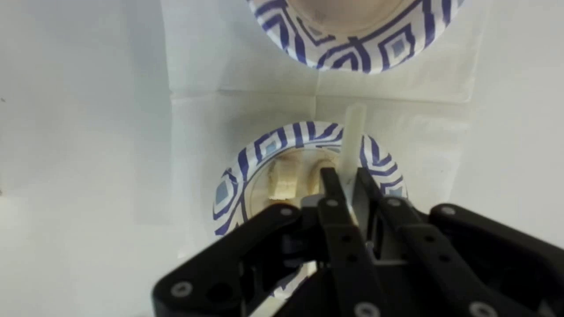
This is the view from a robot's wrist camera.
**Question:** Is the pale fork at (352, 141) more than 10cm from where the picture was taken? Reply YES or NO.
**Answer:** YES

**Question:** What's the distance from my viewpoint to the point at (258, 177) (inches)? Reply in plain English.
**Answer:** The point at (258, 177) appears at a camera distance of 10.4in.

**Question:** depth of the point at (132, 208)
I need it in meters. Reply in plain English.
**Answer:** Looking through the camera, the point at (132, 208) is about 0.275m away.

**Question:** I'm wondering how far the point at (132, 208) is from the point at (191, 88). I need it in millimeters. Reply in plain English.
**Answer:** The actual distance between the point at (191, 88) and the point at (132, 208) is close to 116mm.

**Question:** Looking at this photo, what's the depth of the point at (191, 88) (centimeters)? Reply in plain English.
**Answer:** The estimated depth of the point at (191, 88) from the camera is 24.7cm.

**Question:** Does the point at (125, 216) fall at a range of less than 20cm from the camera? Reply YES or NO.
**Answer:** NO

